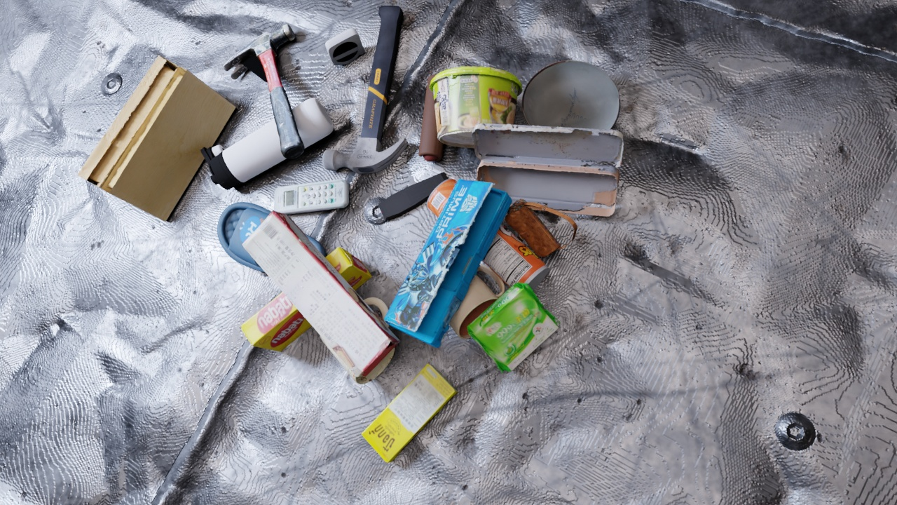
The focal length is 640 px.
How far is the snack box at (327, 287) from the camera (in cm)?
94.5
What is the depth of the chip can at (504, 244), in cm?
99.5
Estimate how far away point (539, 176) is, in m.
0.929
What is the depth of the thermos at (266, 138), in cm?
112.6
